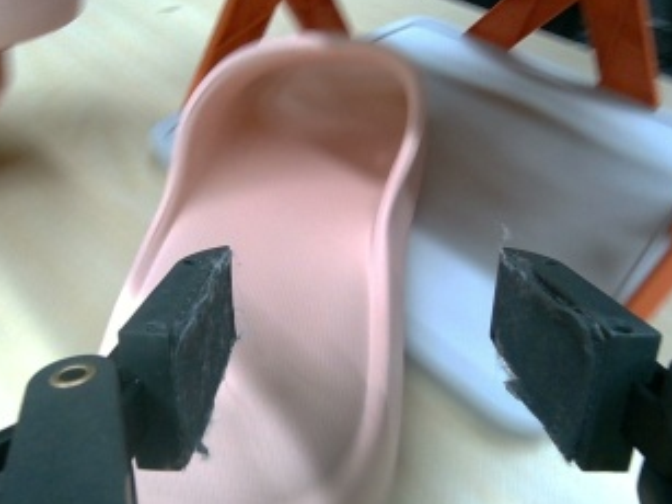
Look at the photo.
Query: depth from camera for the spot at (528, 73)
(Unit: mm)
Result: The camera is 334 millimetres from the spot at (528, 73).
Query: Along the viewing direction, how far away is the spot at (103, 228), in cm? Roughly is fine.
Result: Close to 22 centimetres.
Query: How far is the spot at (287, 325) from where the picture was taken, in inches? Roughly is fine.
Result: It's roughly 7 inches from the lens.
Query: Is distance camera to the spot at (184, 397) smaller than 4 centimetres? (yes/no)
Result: No
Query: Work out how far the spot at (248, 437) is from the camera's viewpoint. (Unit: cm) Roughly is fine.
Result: It's 15 centimetres away.
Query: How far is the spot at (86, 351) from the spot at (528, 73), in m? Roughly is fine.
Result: About 0.32 metres, straight-line.
